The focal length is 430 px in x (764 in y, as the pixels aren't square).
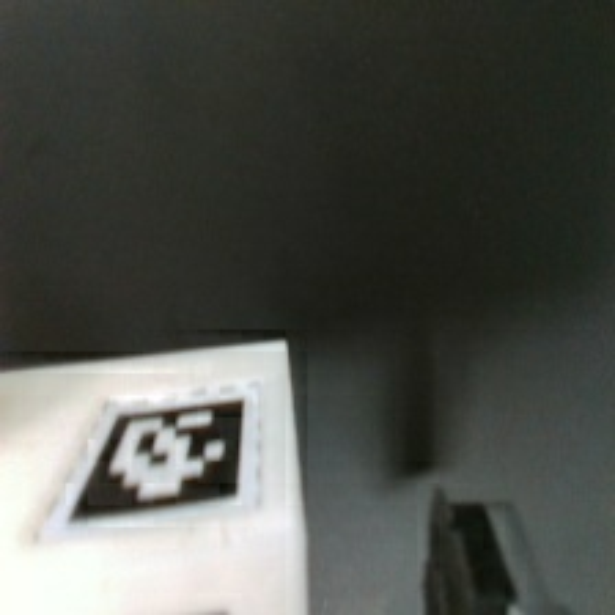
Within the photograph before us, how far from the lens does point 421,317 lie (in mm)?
91

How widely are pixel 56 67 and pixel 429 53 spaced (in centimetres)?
6.9

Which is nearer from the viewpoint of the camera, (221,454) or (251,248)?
(221,454)

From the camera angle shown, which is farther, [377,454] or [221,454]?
[377,454]

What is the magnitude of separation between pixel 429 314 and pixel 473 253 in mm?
11

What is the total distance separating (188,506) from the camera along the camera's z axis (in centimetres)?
5.5

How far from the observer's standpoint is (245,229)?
85 millimetres

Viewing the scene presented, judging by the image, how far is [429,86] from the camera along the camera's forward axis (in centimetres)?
8.6

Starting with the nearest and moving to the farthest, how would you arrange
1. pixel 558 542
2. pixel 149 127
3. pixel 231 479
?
pixel 231 479
pixel 149 127
pixel 558 542

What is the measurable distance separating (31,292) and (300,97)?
55mm

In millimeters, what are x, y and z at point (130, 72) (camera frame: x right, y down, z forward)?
(-33, -24, 79)

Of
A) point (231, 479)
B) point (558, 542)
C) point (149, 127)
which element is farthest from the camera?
point (558, 542)

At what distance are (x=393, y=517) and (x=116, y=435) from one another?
0.059 m

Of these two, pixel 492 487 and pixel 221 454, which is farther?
pixel 492 487

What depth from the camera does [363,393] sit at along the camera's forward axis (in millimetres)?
92

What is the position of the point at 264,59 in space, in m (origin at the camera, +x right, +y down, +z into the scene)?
(-0.009, -0.026, 0.082)

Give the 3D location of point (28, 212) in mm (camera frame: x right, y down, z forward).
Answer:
(-52, -9, 80)

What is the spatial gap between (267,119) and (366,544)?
0.056 metres

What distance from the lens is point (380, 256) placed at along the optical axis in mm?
89

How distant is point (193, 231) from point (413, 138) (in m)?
0.045

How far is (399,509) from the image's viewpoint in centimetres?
9.6

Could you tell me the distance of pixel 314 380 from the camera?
0.297 ft

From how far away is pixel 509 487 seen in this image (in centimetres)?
9.9
